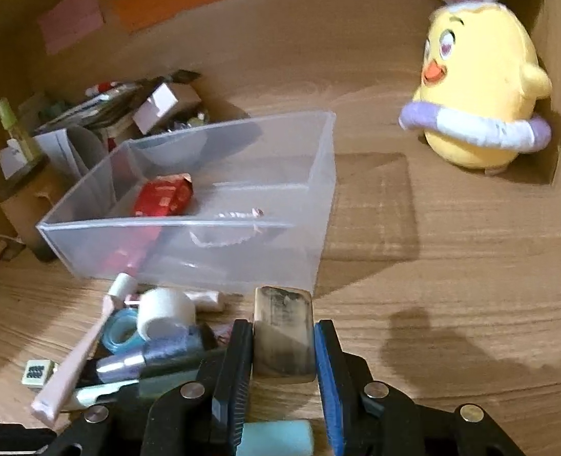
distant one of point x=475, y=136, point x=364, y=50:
point x=364, y=50
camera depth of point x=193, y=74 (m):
0.40
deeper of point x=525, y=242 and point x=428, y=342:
point x=525, y=242
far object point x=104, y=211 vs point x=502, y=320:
point x=104, y=211
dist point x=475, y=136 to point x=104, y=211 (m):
0.37
